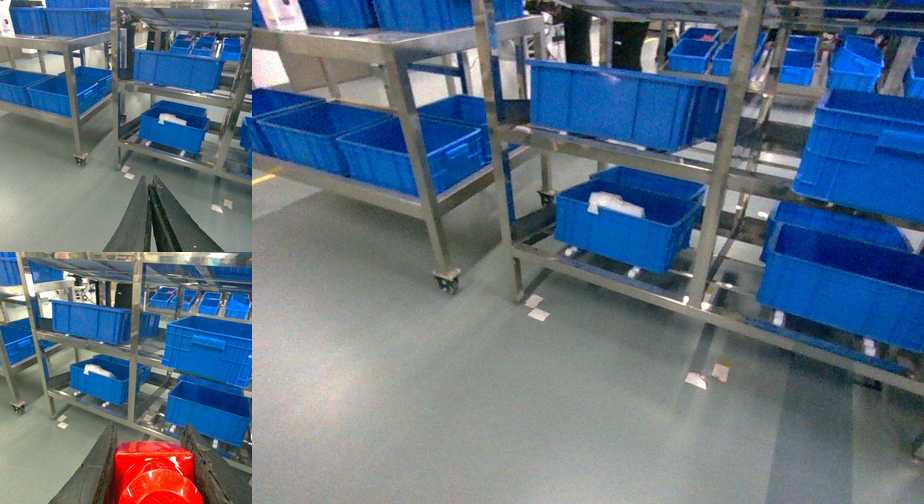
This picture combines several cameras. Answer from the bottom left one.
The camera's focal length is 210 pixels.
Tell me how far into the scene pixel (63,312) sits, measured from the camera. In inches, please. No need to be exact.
46 in

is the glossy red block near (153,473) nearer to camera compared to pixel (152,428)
Yep

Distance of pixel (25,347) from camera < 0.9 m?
Nope

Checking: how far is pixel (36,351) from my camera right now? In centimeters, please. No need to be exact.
131 cm

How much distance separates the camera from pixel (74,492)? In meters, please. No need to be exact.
0.06 m

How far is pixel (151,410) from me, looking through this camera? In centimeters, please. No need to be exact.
140 cm

